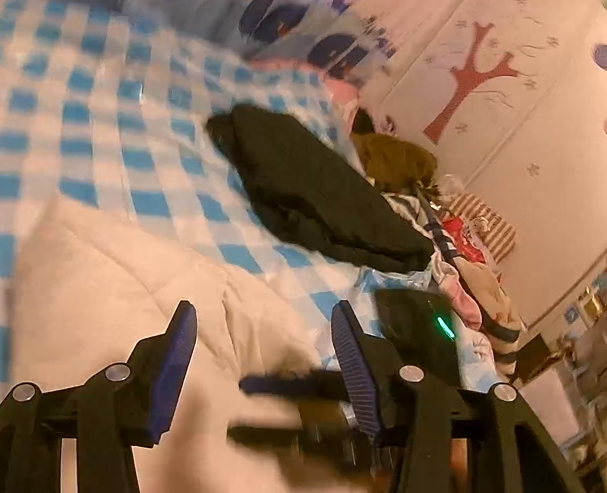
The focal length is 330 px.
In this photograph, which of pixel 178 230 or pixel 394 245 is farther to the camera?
pixel 394 245

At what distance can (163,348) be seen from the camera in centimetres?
8.7

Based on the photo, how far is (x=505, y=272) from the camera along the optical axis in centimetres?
112.5

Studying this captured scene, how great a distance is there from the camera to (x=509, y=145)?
111.1 centimetres

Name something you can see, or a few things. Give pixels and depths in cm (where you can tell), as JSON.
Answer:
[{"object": "decorated wall", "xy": [534, 61]}, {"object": "black garment", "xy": [318, 186], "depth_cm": 70.0}]

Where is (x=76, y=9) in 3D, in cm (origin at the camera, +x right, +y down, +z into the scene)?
(-47.6, -51.4, 45.8)

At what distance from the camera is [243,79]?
2.891 ft

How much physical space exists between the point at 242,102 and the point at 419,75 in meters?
1.027

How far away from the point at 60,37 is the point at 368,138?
1.023 meters

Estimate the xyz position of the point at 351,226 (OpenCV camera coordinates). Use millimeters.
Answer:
(95, -38, 660)

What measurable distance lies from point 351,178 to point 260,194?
0.965 feet

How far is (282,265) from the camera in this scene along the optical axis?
1.731 ft

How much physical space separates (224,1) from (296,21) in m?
0.279

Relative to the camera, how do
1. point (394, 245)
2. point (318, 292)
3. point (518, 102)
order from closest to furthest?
point (318, 292) < point (394, 245) < point (518, 102)

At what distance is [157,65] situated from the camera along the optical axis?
0.595 m

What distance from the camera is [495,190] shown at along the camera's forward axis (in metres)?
1.161

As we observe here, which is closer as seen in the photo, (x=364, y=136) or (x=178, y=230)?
(x=178, y=230)

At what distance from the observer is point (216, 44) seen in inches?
34.97
